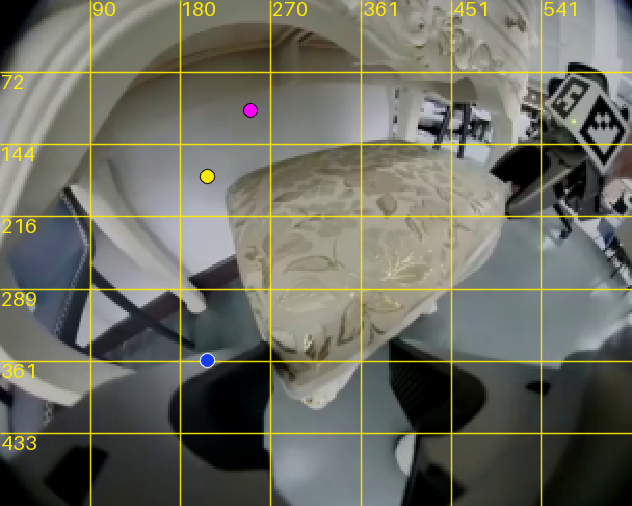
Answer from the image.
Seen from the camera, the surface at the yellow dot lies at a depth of 455 mm.
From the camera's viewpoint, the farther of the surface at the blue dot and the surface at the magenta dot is the surface at the magenta dot.
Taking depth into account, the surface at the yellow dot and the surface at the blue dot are 564 mm apart.
